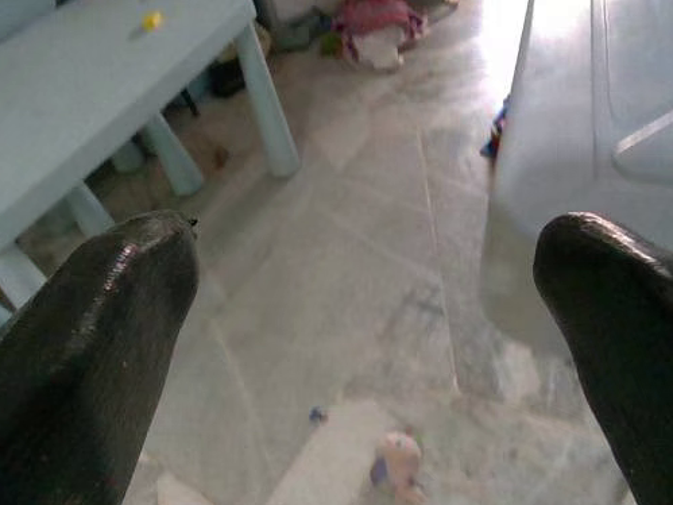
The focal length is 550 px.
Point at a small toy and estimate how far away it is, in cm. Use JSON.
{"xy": [398, 453], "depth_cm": 84.5}
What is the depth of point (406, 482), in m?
0.819
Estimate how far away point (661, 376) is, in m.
0.070
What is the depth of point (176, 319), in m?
0.095
